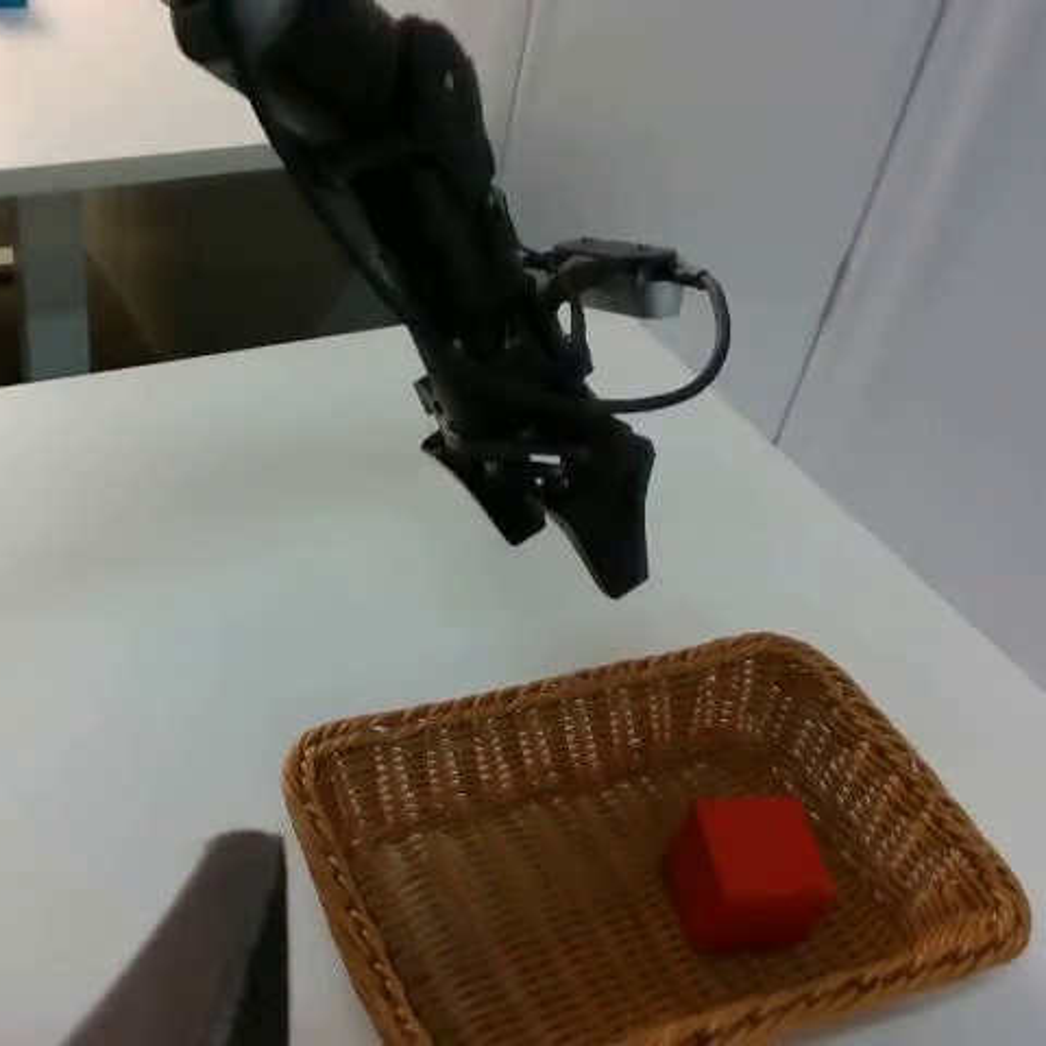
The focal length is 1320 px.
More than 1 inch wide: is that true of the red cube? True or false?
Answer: true
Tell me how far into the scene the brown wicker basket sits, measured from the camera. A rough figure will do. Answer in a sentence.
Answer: The distance between the lens and the brown wicker basket is 24 inches.
